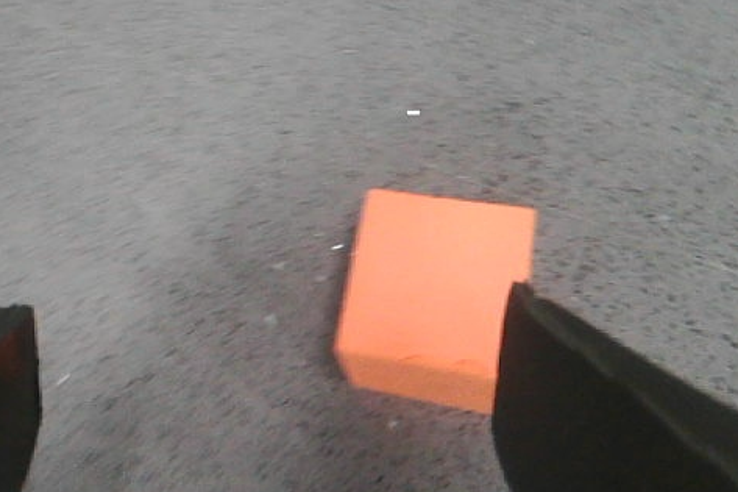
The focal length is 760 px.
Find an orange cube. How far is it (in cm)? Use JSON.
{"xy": [437, 263], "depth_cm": 27.1}
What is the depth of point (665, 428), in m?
0.073
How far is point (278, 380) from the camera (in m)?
0.327
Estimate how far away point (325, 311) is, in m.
0.336
